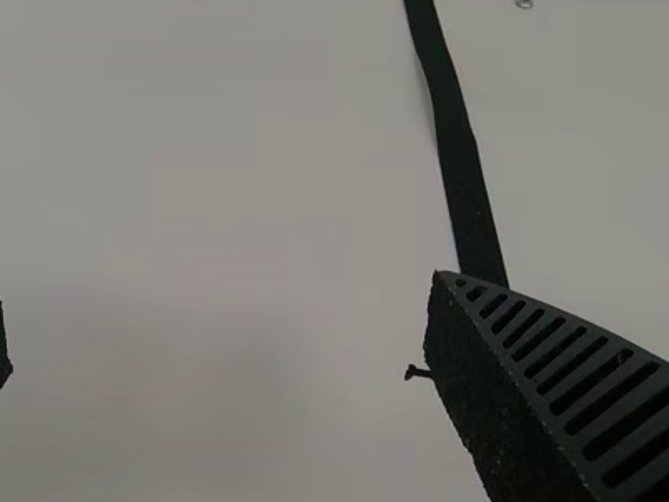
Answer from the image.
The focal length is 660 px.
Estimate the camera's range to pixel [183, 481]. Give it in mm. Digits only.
270
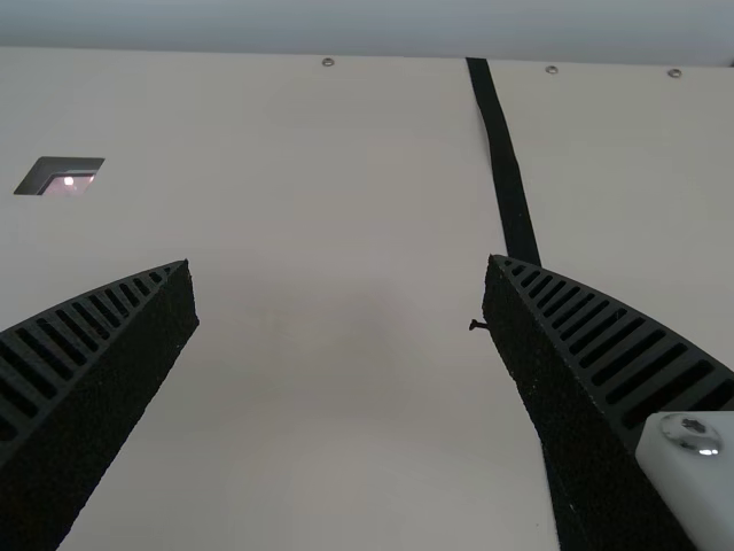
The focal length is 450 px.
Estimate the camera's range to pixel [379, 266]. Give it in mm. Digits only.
347
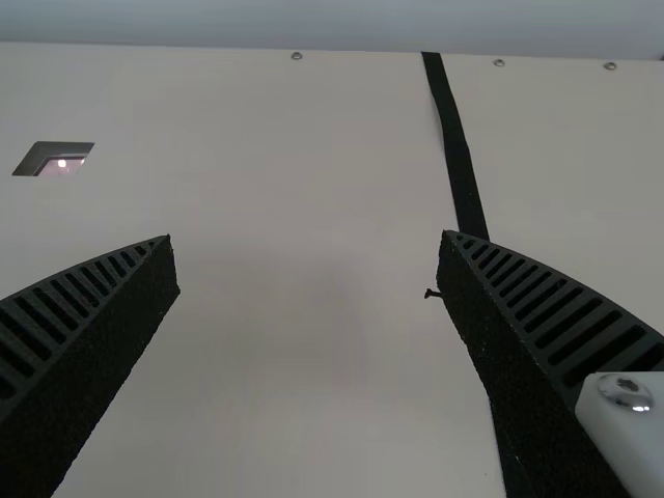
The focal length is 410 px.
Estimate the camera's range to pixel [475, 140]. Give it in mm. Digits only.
428
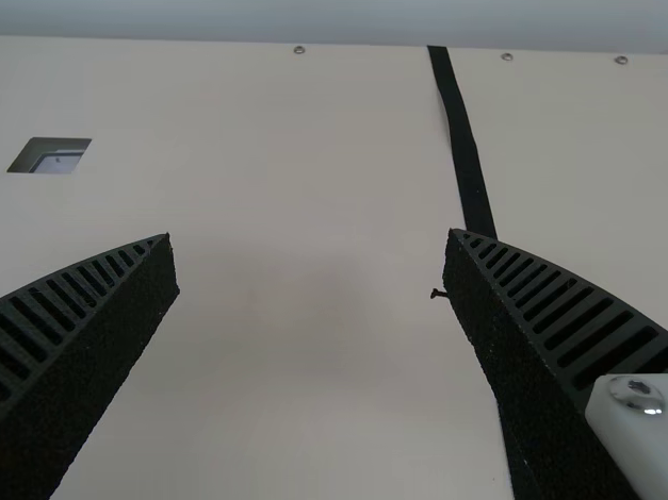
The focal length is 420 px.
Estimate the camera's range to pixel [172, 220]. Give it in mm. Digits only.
357
